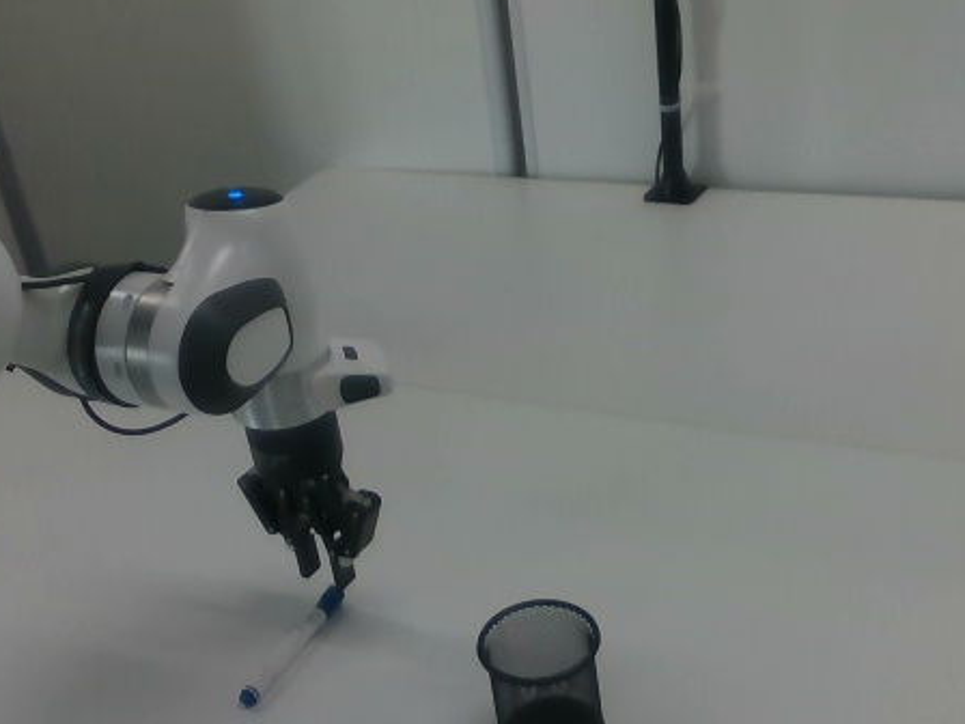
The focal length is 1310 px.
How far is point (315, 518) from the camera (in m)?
1.09
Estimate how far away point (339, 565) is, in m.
1.12
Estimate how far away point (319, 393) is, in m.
1.01
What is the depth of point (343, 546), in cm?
109.6
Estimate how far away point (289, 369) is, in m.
0.99
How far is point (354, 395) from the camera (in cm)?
102.8
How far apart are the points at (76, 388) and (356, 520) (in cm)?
24.6
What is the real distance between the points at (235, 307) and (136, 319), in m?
0.07
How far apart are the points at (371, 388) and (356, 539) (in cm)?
13.3
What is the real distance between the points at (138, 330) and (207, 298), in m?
0.05
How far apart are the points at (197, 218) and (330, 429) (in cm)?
20.7
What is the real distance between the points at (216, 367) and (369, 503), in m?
0.22
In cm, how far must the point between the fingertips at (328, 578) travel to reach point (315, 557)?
2.3
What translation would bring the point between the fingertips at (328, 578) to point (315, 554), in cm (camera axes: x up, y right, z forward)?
2.1, -1.2, 0.4
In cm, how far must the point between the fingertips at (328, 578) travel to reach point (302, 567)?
2.5
